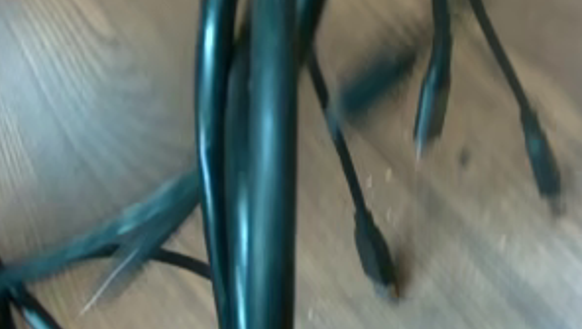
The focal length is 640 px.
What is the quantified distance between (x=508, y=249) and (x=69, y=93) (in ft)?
1.141

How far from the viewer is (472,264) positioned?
288mm

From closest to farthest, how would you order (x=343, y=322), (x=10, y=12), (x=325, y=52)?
(x=343, y=322) < (x=325, y=52) < (x=10, y=12)

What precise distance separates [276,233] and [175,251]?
32.3cm

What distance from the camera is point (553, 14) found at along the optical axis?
297 millimetres

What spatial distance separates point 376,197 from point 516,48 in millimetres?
97

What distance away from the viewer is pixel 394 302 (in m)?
0.304

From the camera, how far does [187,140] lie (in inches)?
15.91

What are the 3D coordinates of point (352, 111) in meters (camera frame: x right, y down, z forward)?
(0.033, -0.029, 0.342)

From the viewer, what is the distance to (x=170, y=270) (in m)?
0.384

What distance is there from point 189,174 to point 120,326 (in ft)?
0.341

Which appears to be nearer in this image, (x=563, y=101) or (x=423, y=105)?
(x=563, y=101)

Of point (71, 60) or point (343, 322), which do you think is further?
point (71, 60)

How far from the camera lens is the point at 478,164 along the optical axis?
0.978 ft

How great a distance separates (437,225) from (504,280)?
0.039 m

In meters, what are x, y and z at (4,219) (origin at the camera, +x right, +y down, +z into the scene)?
(-0.224, 0.043, 0.492)

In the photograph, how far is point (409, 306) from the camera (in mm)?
299

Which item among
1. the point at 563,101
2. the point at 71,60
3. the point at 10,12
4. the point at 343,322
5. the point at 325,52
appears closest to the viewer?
the point at 563,101

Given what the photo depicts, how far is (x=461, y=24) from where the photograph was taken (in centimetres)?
32.1

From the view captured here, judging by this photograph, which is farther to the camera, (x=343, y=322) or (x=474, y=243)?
(x=343, y=322)

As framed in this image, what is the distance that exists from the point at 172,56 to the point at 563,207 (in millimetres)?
269

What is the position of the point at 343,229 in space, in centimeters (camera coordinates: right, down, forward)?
(2.6, 3.3, 32.8)

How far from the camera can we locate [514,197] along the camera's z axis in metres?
0.285
